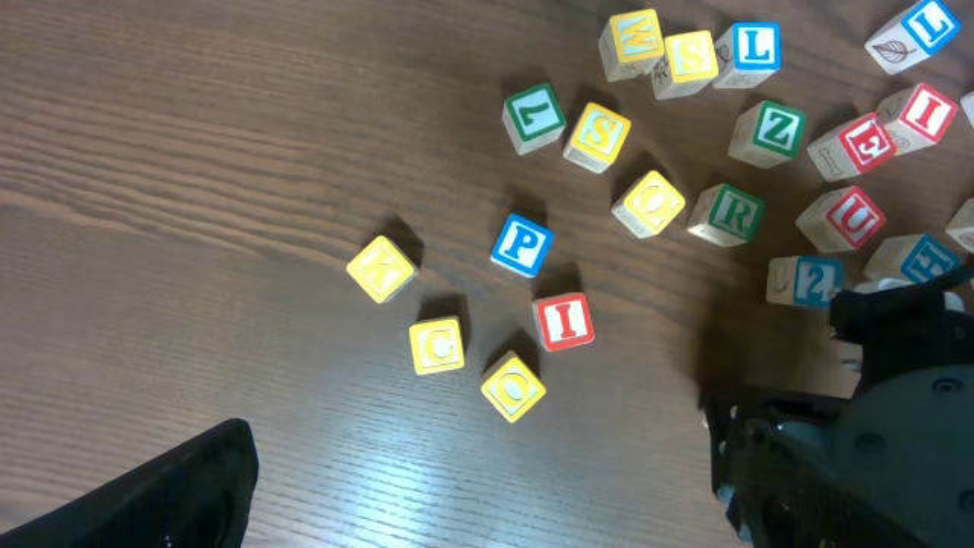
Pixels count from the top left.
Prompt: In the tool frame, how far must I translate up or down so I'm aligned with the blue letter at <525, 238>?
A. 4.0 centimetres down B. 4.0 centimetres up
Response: A

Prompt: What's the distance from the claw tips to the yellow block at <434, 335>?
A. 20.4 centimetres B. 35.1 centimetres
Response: A

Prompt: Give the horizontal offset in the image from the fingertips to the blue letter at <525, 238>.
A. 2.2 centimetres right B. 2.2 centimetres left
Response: A

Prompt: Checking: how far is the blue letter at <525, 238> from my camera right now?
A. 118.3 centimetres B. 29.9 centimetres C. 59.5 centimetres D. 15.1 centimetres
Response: B

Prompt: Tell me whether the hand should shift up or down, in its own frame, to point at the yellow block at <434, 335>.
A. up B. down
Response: B

